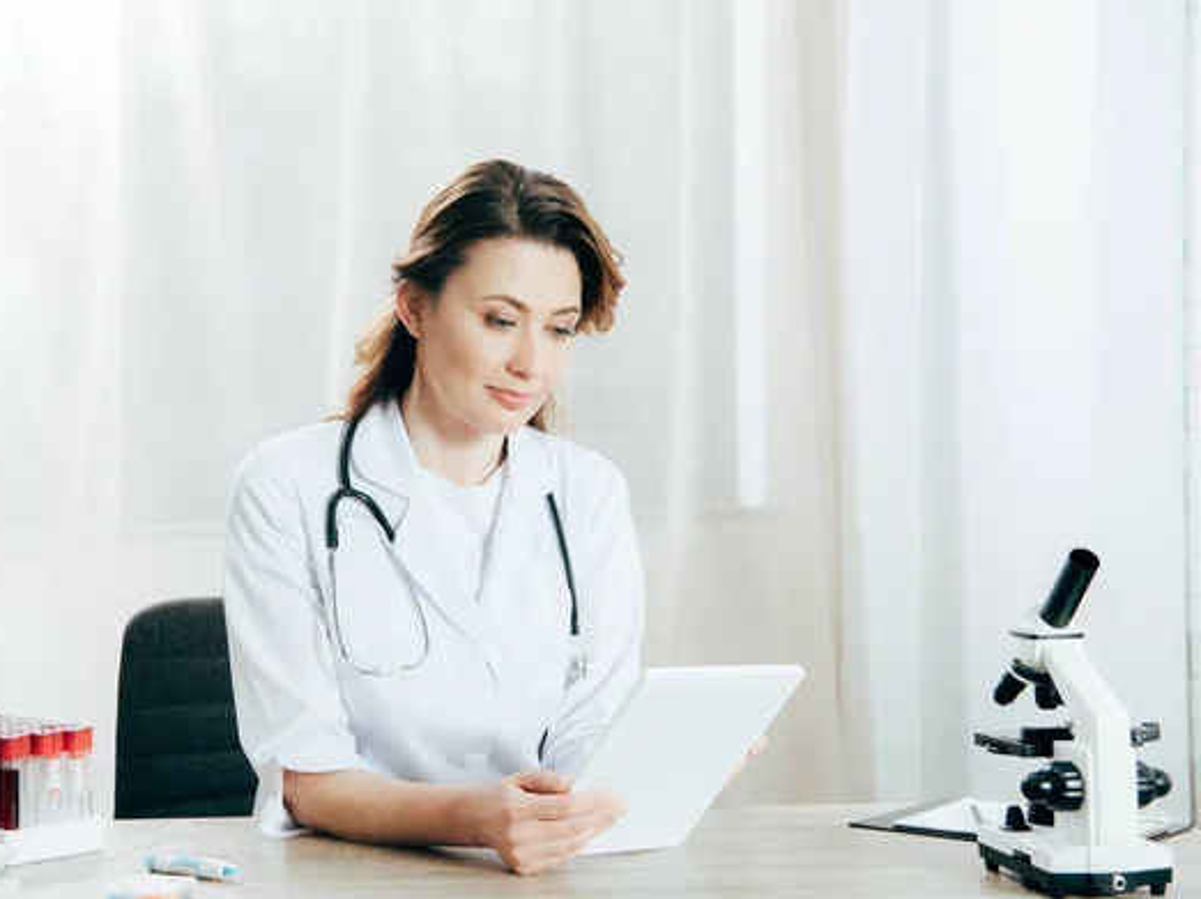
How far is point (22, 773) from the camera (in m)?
1.687
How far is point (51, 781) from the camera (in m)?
1.716
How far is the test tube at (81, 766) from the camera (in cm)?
173.6
